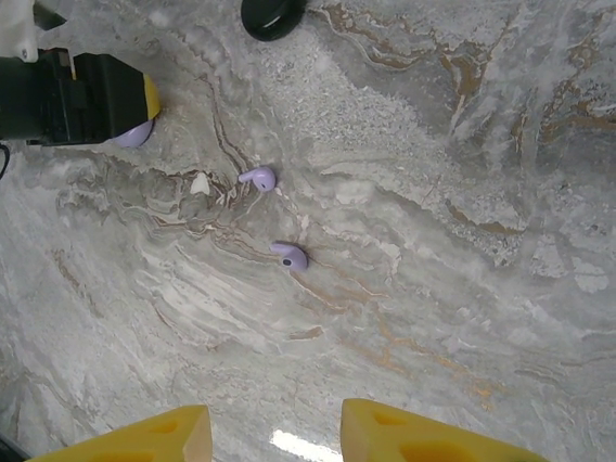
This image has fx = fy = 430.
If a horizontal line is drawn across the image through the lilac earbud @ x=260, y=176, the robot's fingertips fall below it.
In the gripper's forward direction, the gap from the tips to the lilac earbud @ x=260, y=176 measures 21 cm.
